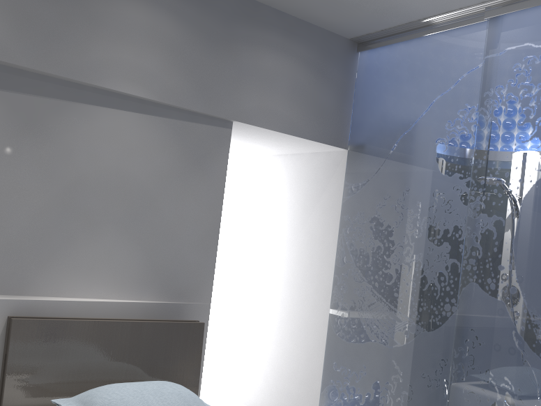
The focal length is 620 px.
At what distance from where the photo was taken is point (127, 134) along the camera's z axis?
3.33 metres

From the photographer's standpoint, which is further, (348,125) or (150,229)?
(348,125)

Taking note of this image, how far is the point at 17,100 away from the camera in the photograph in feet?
9.79

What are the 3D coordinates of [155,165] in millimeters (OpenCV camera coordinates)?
(-639, -208, 3433)

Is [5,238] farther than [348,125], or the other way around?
[348,125]

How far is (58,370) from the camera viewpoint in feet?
9.50

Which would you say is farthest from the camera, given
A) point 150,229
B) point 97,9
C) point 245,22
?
point 245,22

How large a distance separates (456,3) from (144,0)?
67.9 inches

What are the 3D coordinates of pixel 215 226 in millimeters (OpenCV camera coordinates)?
(-330, 139, 3672)

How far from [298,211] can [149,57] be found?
5.85ft

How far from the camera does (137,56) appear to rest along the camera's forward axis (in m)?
3.30

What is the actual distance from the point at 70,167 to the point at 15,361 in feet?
3.23

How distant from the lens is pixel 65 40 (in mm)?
3052

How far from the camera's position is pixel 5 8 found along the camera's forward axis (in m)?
2.87

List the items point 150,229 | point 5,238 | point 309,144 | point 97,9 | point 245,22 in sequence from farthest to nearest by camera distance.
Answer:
point 309,144 > point 245,22 > point 150,229 > point 97,9 > point 5,238

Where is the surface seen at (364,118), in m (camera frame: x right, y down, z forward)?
(0.63, -0.56, 4.19)

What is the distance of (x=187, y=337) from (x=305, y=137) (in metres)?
1.53

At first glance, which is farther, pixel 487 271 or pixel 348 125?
pixel 348 125

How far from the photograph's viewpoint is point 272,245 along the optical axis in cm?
484

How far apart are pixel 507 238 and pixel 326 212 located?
145cm

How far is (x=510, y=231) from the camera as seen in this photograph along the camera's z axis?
10.5 ft

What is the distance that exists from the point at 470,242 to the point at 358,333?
1007 millimetres

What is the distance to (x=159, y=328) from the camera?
3222mm
